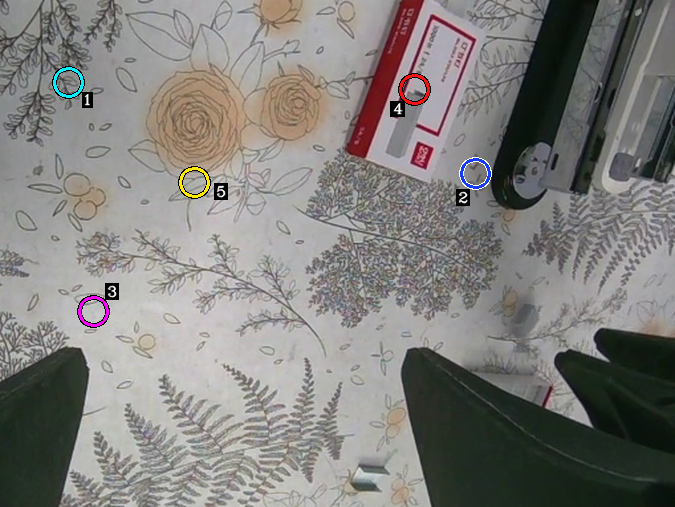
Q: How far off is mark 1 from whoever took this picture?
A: About 18.9 cm
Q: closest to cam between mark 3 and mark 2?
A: Mark 3
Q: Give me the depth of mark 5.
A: About 22.4 cm
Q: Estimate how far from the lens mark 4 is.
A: About 24.7 cm
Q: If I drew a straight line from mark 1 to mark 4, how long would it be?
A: About 13.7 cm
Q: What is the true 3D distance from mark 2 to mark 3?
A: About 19.7 cm
